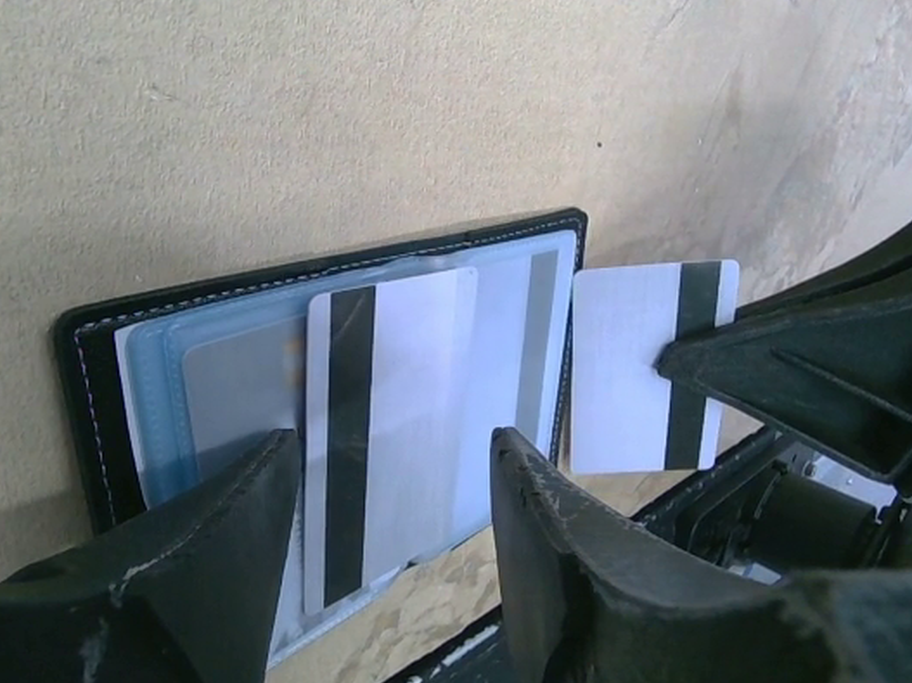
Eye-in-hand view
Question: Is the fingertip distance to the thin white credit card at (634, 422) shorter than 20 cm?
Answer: yep

